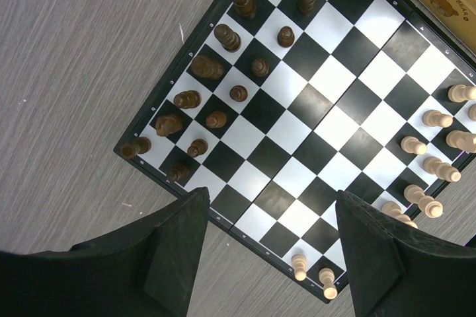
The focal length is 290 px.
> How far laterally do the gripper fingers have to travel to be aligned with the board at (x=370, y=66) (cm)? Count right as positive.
9.0
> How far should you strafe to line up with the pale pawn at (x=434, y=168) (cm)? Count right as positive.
15.2
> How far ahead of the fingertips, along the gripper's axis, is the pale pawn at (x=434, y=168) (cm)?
8.3
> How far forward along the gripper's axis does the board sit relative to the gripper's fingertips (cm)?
15.0
